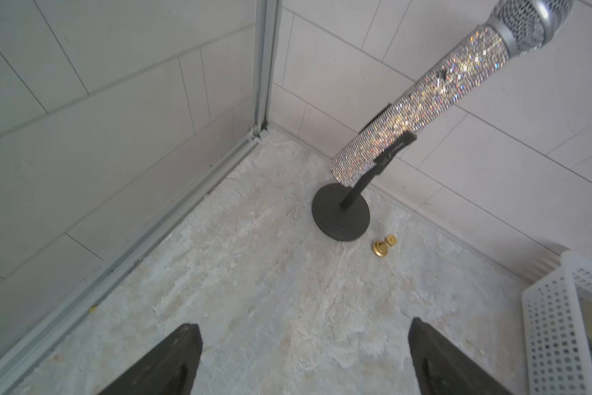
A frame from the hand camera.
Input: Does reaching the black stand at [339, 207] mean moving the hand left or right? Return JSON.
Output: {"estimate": "right"}
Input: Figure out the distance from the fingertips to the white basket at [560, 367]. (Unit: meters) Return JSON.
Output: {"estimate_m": 0.437}
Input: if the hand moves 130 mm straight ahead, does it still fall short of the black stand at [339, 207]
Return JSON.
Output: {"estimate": true}
